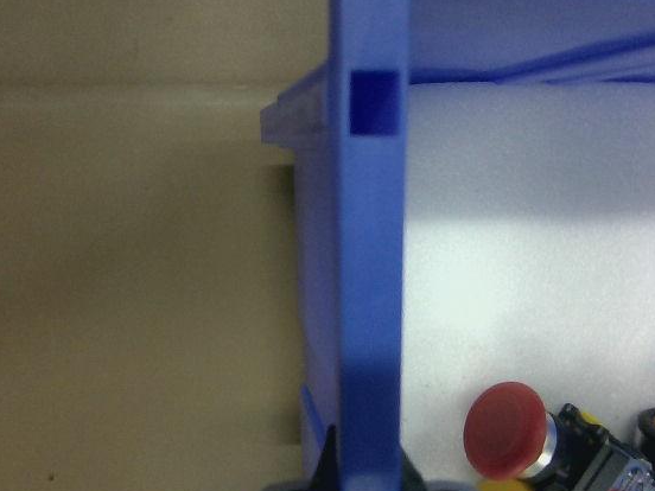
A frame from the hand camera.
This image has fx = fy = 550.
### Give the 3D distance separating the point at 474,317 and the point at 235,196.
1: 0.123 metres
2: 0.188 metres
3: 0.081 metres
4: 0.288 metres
1

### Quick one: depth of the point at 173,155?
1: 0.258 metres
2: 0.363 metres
1

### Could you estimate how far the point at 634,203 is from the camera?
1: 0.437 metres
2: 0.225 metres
2

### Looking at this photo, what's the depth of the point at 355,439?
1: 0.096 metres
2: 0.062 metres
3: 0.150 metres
1

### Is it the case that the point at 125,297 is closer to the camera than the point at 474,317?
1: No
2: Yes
1

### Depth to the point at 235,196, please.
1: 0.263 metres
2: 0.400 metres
1

